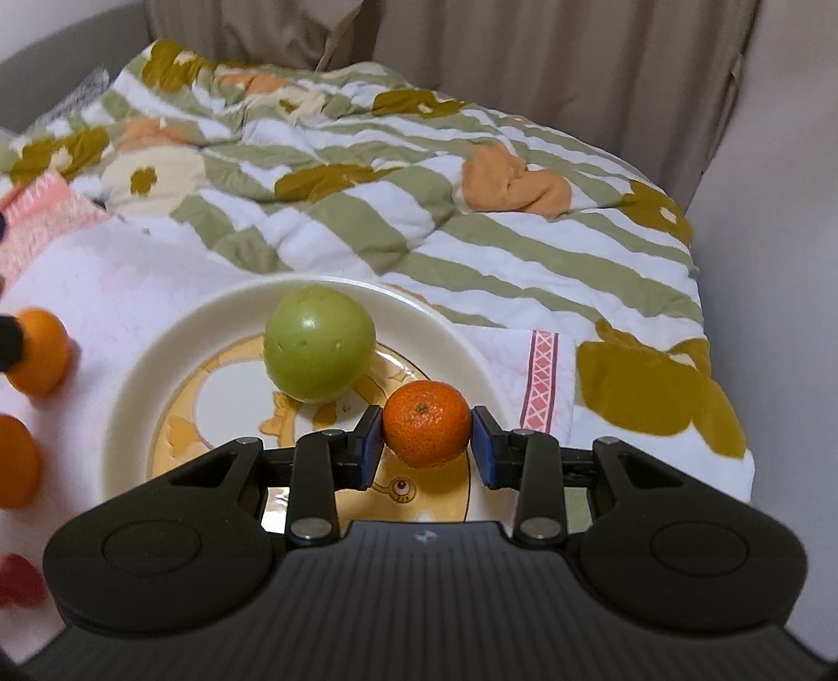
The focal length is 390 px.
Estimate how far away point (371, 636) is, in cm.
3.5
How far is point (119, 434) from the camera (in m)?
0.143
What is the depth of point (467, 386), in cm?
19.3
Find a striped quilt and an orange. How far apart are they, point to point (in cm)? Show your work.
Striped quilt: at (359, 173), depth: about 66.3 cm
Orange: at (426, 424), depth: about 12.9 cm
Difference in the image plane: about 32.3 cm
Depth difference = 66.3 - 12.9 = 53.4 cm
Straight-line distance = sqrt(difference in the image plane^2 + depth difference^2) = sqrt(32.3^2 + 53.4^2) = 62.4 cm
